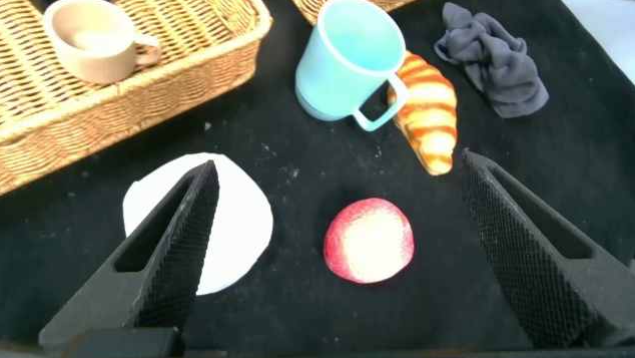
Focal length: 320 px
Is the peach at (370, 240) nearer to the point the photo was taken from than the surface at (256, 64)?
=> yep
whats closer to the camera the surface at (120, 331) or the surface at (450, 141)
Reply in plain English.
=> Of the two, the surface at (120, 331) and the surface at (450, 141), the one nearest the camera is the surface at (120, 331).
camera to the surface at (426, 315) distance pls
Measure in inches. Reply in plain English.
=> The surface at (426, 315) has a depth from the camera of 11.8 in.
What depth would a depth sensor at the camera report for the surface at (151, 50) (inches)? Reply in plain English.
=> From the lens, the surface at (151, 50) is about 11.3 in away.
Between the peach at (370, 240) and the surface at (140, 94), how far is it (inches)? Reply in plain English.
=> The straight-line distance between the surface at (140, 94) and the peach at (370, 240) is 7.7 in.
What is the direct line distance between the surface at (256, 64) and the surface at (120, 331) (inches)? Reply in plain English.
=> The actual distance between the surface at (256, 64) and the surface at (120, 331) is close to 12.0 in.
what is distance of the surface at (381, 239) to the camera
Measure in inches. Reply in plain English.
=> The distance from the camera to the surface at (381, 239) comes out to 9.6 in.
What is the depth value of the surface at (140, 94) (inches)? Reply in plain English.
=> From the lens, the surface at (140, 94) is about 8.9 in away.
